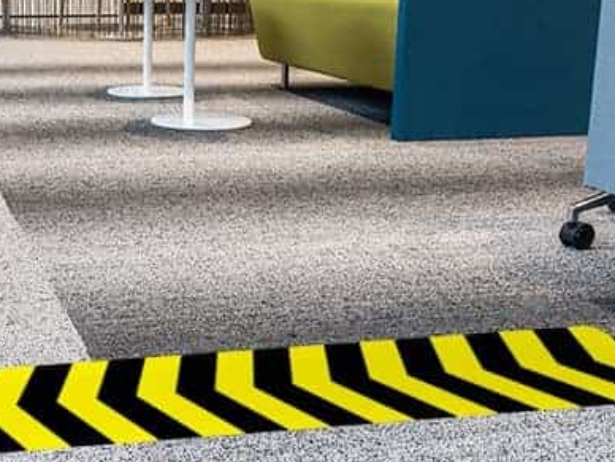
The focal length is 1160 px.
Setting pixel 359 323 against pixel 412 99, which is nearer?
pixel 359 323

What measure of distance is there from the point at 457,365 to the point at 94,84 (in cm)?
364

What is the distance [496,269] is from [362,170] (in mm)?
1017

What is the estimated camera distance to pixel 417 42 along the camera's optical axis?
3.72 metres

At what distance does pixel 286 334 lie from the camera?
196 centimetres

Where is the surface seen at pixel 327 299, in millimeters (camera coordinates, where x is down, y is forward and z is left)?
(125, 2150, -35)

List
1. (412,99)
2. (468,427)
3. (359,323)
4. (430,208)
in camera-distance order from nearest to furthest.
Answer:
(468,427), (359,323), (430,208), (412,99)

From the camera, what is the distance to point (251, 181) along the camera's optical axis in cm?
317

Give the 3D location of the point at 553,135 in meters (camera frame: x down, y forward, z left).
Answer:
(-0.32, 4.01, -0.83)

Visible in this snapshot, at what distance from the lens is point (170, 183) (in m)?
3.11

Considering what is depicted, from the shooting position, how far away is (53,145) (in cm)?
362

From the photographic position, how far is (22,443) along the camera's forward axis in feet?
4.87

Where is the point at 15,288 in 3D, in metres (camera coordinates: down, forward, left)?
(0.11, 2.12, 0.54)

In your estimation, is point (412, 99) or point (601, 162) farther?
point (412, 99)

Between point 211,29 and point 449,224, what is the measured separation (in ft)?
18.2

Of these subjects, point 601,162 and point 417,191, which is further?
point 417,191

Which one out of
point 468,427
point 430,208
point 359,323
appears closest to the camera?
point 468,427

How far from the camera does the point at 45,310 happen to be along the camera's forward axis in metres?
2.00

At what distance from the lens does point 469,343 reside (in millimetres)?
1957

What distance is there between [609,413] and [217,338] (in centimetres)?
62

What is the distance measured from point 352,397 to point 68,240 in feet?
3.27

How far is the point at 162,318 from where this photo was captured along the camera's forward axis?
200cm

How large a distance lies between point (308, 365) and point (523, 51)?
7.59 feet
